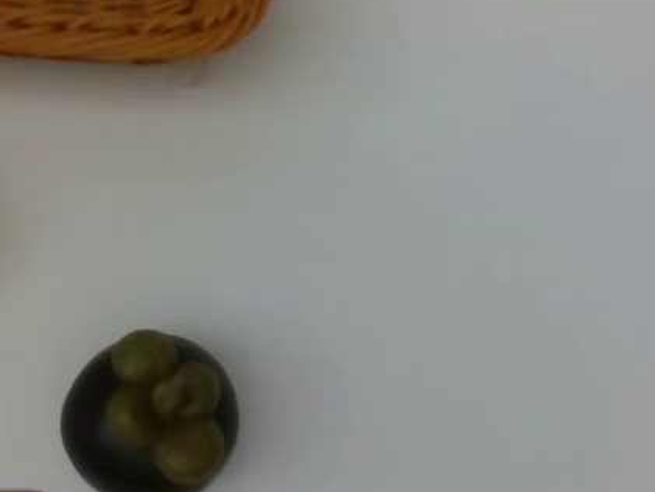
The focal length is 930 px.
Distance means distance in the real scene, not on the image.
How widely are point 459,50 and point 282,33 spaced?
0.089 m

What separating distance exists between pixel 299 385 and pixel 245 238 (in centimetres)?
7.2

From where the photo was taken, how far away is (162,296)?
16.21 inches

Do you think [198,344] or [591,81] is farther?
[591,81]

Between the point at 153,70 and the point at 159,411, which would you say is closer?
the point at 159,411

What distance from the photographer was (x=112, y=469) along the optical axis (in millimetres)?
337

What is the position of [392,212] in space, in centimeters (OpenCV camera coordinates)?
(3.1, -1.6, 43.8)

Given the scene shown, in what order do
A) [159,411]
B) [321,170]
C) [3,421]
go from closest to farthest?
[159,411] < [3,421] < [321,170]

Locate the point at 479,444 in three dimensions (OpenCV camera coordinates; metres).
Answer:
(0.066, 0.086, 0.401)

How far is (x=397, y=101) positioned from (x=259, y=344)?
0.141 m

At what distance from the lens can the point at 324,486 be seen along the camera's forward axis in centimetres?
38.7

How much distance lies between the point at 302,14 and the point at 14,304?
19.8cm

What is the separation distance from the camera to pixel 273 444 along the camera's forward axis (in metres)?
0.392

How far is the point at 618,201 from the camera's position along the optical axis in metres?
0.452

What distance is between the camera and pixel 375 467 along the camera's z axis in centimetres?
39.3

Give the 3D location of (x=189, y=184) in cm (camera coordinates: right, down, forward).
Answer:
(-6.3, -2.8, 43.4)

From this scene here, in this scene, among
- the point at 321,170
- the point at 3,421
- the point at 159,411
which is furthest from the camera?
the point at 321,170

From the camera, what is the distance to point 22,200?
42.2 cm

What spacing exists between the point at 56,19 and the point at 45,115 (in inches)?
2.83

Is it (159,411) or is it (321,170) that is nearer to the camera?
(159,411)

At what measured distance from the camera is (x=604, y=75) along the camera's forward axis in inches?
18.83

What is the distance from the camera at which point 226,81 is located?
45.6cm

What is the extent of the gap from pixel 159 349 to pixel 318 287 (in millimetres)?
98
